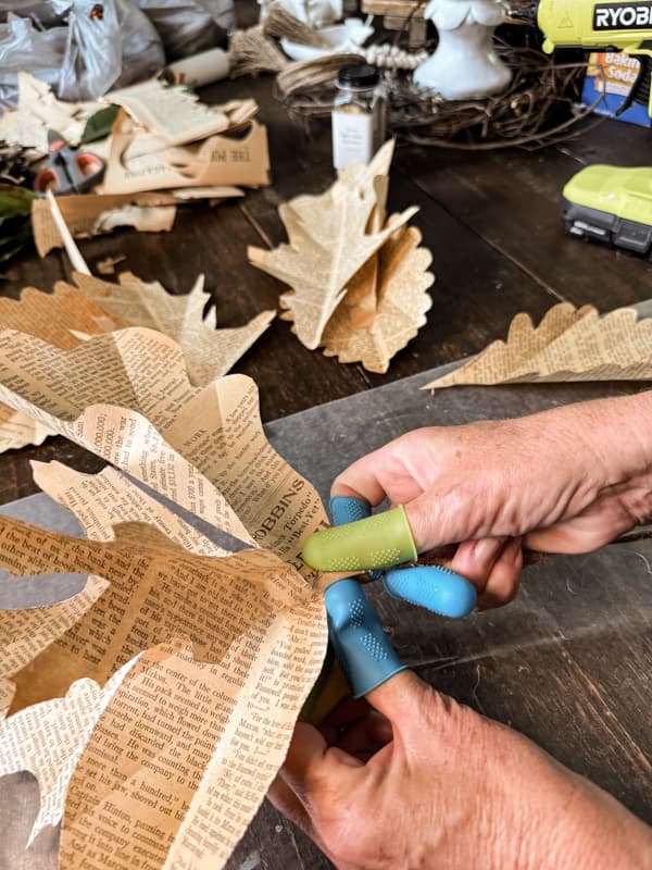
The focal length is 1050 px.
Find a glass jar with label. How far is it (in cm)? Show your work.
Location: (358, 115)
Edge pixels: (351, 162), (363, 63)
Size in the image = sqrt((363 - 351)^2 + (162 - 63)^2) = 100 px
Physical size: about 8.2 cm
Distance from the camera = focal length * physical size / size in the image = 1050 * 8.2 / 100 = 86.1 cm
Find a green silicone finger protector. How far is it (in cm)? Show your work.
Location: (363, 544)
Edge pixels: (302, 555), (411, 534)
Size in the image = sqrt((411 - 302)^2 + (555 - 534)^2) = 111 px
Physical size: about 5.2 cm
Distance from the camera = focal length * physical size / size in the image = 1050 * 5.2 / 111 = 49.2 cm
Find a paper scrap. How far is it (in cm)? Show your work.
Location: (335, 252)
Edge pixels: (311, 348), (389, 141)
Size in the image = sqrt((389 - 311)^2 + (348 - 141)^2) = 221 px
Physical size: about 16.8 cm
Distance from the camera = focal length * physical size / size in the image = 1050 * 16.8 / 221 = 79.8 cm
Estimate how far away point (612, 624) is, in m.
0.546
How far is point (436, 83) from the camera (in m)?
0.941
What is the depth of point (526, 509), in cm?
51.8
